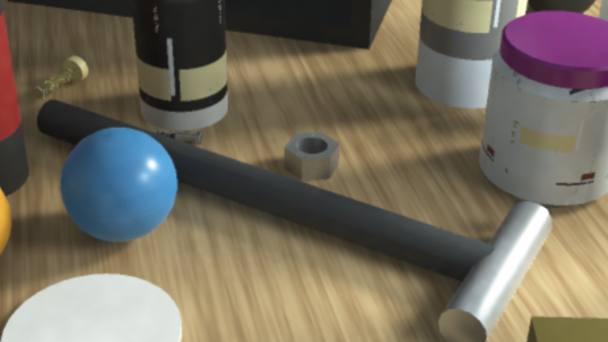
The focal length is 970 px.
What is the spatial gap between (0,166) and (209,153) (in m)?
0.128

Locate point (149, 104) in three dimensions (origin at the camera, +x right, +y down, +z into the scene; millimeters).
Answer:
(-108, -47, 685)

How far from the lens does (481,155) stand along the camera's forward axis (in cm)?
64.3

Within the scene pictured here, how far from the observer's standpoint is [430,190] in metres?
0.631

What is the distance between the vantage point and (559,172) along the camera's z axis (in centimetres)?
59.5

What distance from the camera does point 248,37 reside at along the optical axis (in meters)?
0.813

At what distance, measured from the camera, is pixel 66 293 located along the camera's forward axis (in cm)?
53.6

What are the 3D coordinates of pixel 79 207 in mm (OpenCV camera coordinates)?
(-125, 20, 546)

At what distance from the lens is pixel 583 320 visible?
1.551ft

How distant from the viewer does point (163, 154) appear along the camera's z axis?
0.563m

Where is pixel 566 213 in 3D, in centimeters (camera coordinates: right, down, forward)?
(16.6, 2.7, 61.1)

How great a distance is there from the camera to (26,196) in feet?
2.029

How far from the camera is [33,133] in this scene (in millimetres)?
681
